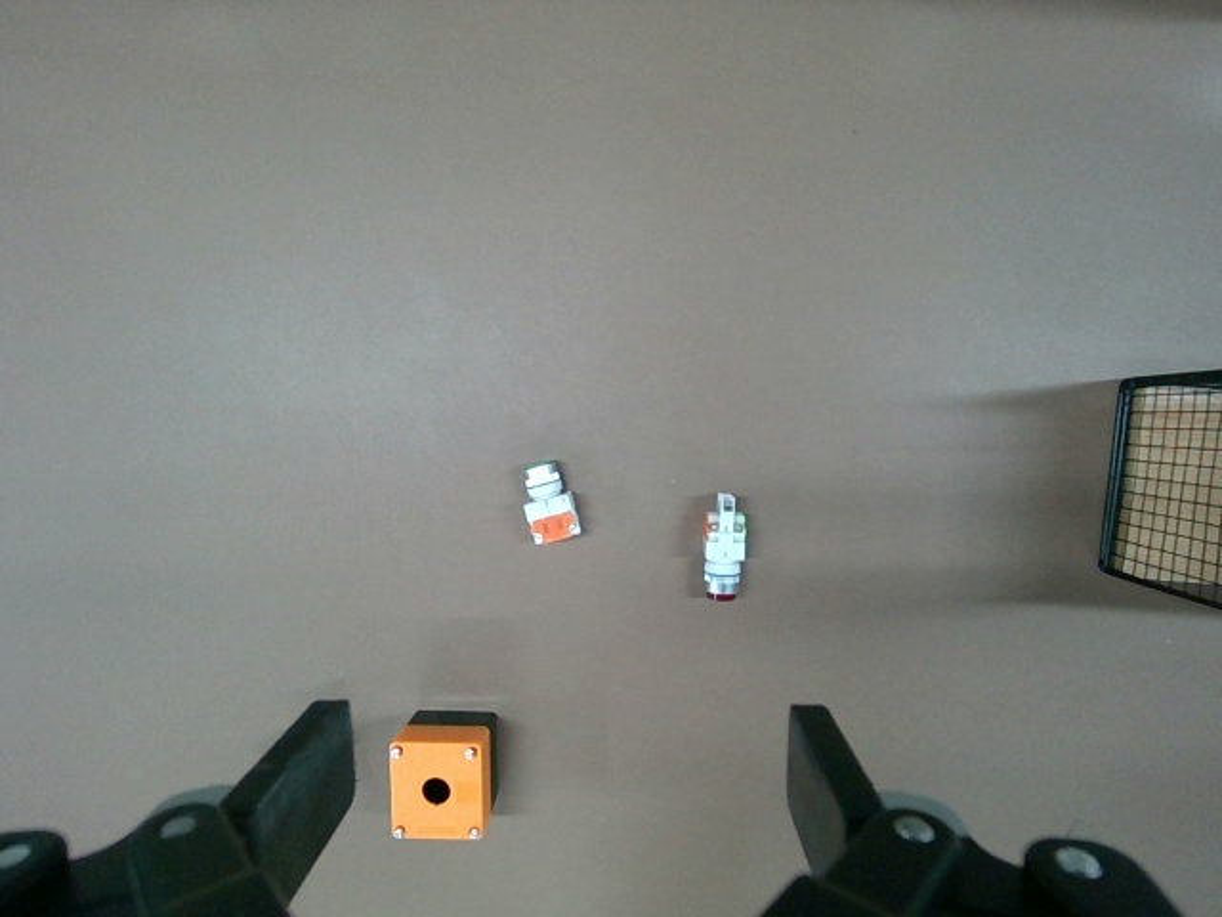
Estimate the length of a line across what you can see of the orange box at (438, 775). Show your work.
True size ≈ 7.9 cm
Edge pixels: (390, 775), (493, 775)
Apparent size = 493 - 390 = 103 px
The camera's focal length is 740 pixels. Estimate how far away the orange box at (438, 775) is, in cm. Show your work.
Depth = focal length × true size / apparent size = 740 × 7.9 / 103 = 56.8 cm
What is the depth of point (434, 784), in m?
0.578
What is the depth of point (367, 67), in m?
0.590
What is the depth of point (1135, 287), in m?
0.584
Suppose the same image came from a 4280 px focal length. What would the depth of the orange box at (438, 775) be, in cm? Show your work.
Depth = focal length × true size / apparent size = 4280 × 7.9 / 103 = 328.3 cm
